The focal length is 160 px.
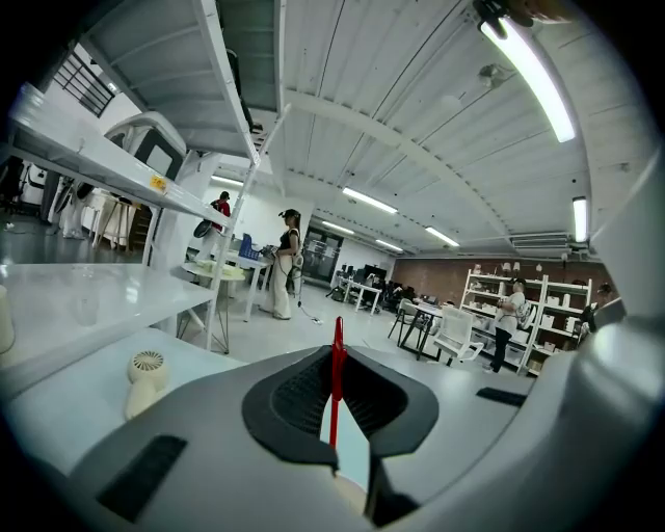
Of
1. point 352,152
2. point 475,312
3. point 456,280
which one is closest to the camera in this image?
point 352,152

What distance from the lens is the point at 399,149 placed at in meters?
1.736

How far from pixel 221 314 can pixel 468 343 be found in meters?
3.076

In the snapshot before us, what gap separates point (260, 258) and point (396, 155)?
249.2 cm

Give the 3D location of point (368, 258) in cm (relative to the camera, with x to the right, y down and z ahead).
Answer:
(115.2, -29.1, 491.6)

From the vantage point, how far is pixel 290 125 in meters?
2.009

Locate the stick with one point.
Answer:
(336, 381)

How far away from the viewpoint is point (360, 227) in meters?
5.130

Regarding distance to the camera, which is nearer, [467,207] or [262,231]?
[467,207]

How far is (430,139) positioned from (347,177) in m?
1.897

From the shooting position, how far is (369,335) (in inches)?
104.98

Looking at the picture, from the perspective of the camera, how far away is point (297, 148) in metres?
2.583

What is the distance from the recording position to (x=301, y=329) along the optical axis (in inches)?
83.43

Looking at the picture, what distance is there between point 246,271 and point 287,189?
8.713 feet

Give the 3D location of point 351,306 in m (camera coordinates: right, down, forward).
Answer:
(0.589, 1.166, 4.625)

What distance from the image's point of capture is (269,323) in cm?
197.6

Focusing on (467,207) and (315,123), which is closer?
(315,123)

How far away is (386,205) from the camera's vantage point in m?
3.000
